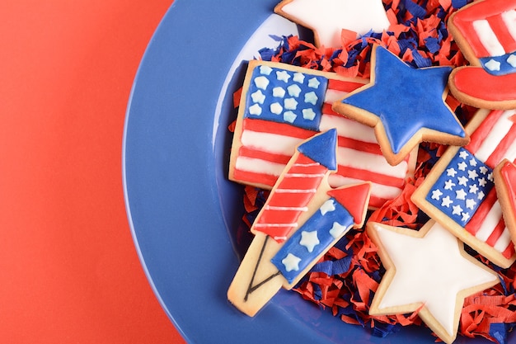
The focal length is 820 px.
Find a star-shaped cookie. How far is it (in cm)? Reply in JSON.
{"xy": [404, 106], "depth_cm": 41.8}
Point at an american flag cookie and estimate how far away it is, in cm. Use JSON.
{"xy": [302, 118], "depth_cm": 43.1}
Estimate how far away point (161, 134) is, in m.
0.436
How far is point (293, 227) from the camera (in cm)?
41.6
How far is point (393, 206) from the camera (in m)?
0.432
